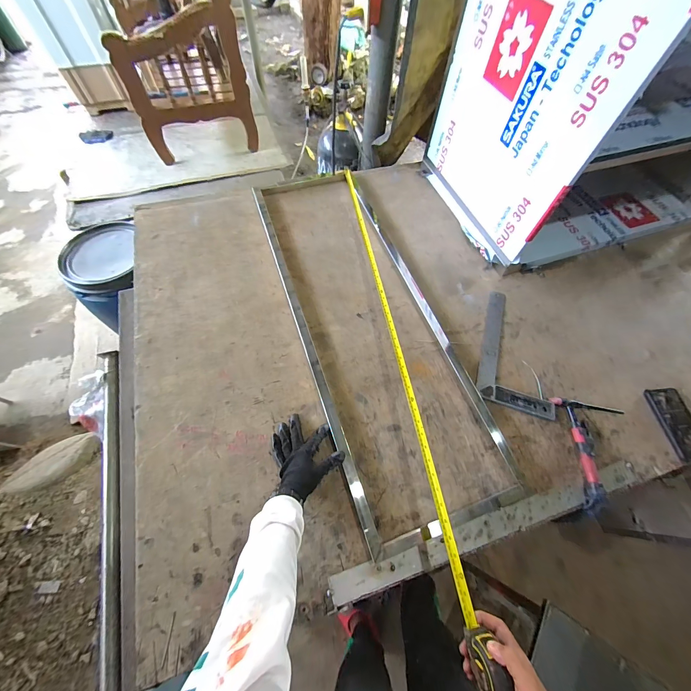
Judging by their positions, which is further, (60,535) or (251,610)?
(60,535)

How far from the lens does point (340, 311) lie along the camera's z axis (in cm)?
83.2

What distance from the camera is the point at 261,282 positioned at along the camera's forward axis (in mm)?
873

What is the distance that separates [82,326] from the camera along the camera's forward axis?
210.4 centimetres

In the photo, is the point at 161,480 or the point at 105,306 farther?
the point at 105,306

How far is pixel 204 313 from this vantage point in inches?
32.41

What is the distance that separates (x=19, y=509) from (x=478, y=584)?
202.6 centimetres

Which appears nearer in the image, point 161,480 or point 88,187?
point 161,480

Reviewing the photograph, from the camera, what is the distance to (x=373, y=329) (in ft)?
2.68

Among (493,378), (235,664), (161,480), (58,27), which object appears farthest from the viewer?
(58,27)

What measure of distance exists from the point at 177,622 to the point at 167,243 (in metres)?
0.95

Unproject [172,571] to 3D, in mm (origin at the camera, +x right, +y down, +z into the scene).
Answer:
(-327, 427, 558)

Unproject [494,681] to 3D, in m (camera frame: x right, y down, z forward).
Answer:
(0.198, 0.446, 0.392)

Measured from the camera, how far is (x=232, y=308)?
835 millimetres

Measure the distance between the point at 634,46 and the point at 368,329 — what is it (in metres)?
0.69

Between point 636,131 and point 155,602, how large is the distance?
1.43 meters

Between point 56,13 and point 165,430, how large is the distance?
257.0cm

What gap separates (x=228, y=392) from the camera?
0.72 m

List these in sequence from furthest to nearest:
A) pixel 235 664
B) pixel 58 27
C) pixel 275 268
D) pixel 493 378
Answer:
pixel 58 27, pixel 275 268, pixel 493 378, pixel 235 664

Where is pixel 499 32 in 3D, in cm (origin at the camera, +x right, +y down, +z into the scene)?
(36.3, -73.6, 69.4)

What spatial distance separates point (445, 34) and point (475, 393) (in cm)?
102.4

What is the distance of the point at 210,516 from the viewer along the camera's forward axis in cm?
60.0

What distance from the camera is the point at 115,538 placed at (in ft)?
1.95
